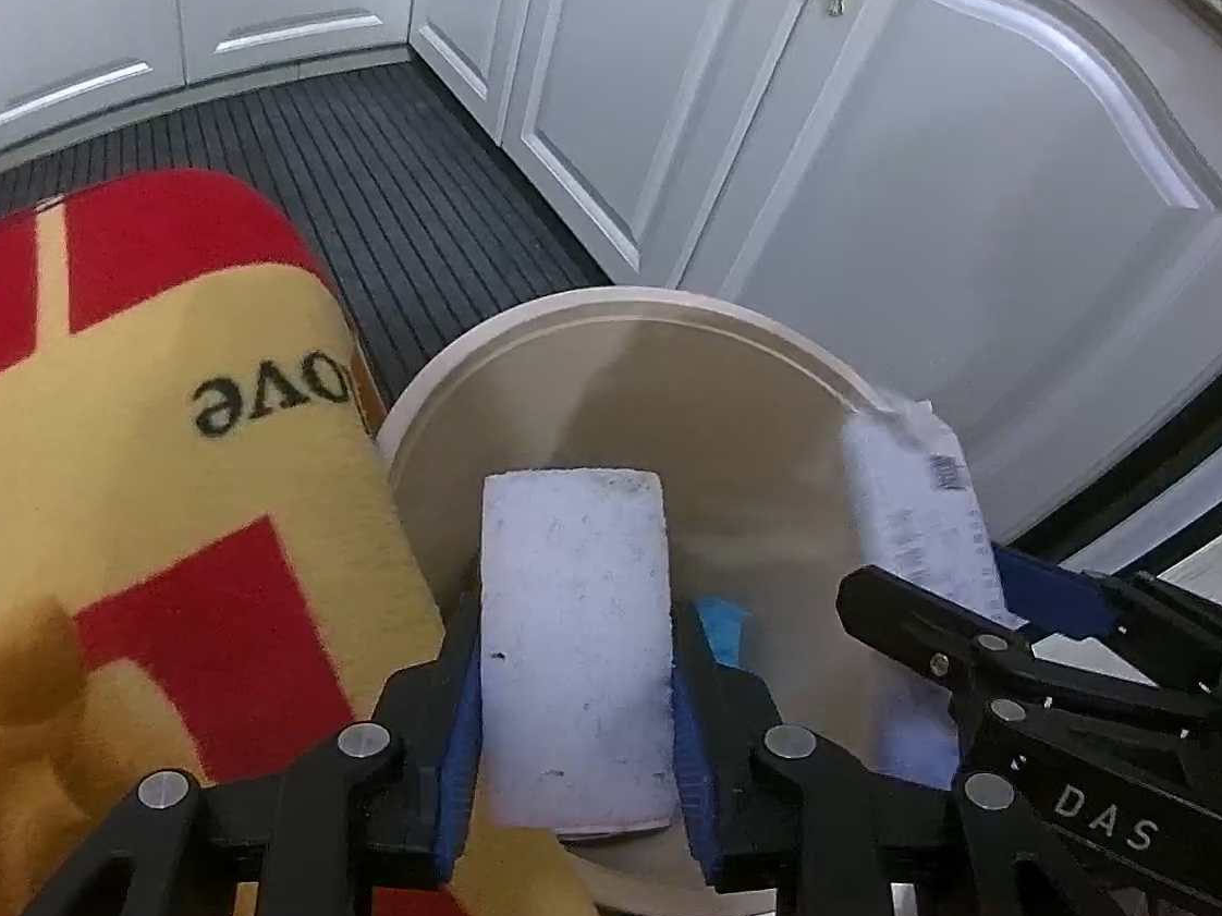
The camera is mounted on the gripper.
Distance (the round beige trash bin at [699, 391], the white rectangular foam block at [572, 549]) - 26 cm
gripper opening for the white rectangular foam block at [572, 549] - 3 cm
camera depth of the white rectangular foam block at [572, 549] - 9 cm
